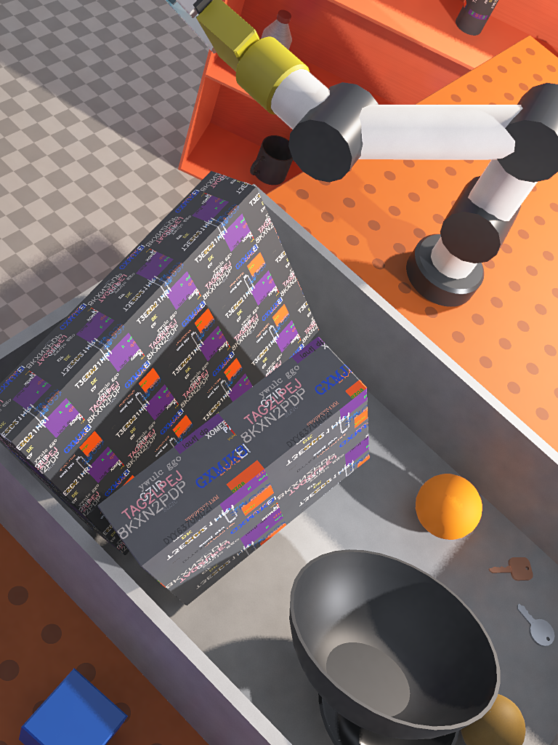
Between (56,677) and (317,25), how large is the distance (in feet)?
5.694

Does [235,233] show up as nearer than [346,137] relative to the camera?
Yes

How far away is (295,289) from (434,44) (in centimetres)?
119.6

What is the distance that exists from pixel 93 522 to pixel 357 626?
0.842ft

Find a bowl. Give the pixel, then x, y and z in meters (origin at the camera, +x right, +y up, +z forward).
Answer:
(391,645), at (0.101, -0.246, 0.792)

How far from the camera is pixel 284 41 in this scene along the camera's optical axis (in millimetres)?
1941

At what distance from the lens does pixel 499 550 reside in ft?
3.013

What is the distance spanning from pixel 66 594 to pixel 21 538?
6.4 cm

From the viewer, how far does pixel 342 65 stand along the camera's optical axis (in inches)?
83.87

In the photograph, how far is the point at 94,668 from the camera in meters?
0.748

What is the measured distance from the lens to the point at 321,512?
88.3 cm

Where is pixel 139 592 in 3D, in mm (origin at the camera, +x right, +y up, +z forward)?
(-106, -168, 671)

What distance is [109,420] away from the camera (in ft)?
2.294

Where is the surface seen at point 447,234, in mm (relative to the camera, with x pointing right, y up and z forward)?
(192, 157, 1003)

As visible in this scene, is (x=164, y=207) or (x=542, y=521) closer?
(x=542, y=521)

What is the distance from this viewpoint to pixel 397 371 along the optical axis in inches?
36.52

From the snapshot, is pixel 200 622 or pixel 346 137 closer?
pixel 200 622

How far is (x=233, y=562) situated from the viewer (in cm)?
78.3
